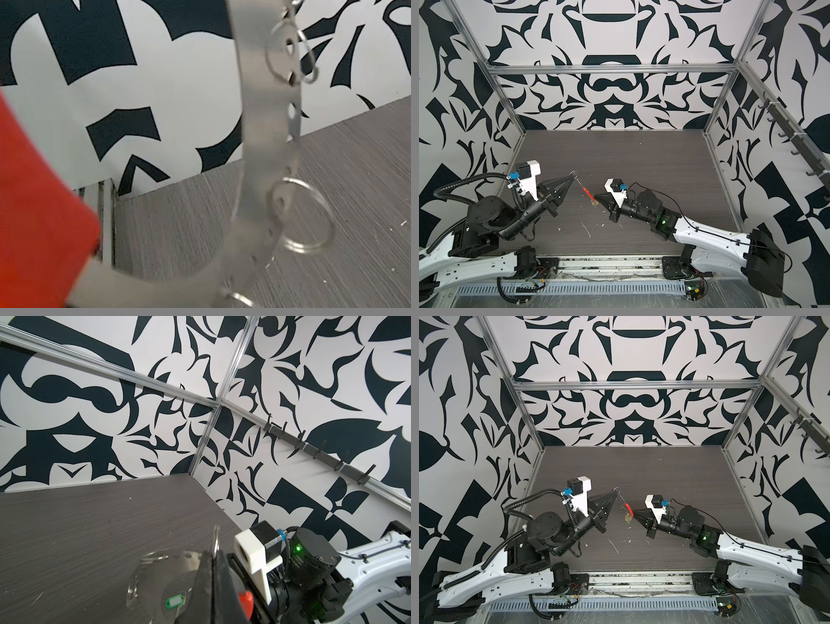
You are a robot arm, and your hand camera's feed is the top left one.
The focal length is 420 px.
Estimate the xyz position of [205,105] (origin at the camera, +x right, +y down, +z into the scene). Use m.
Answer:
(0.006, -0.077, 0.701)

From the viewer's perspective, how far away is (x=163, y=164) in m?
0.736

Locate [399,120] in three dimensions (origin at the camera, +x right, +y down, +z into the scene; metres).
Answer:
(0.319, -0.051, 0.636)

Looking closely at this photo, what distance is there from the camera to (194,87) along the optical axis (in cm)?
68.3

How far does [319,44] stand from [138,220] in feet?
1.285

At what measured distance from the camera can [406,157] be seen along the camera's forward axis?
559 mm

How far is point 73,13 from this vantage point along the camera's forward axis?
1.979ft

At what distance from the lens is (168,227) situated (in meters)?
0.586

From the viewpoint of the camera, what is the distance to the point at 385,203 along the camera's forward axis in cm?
50.1

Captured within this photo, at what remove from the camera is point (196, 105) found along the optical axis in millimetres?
699

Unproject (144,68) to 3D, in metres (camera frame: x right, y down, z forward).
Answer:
(-0.086, -0.124, 0.657)

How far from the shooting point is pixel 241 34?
0.309ft

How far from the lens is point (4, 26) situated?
0.599 meters
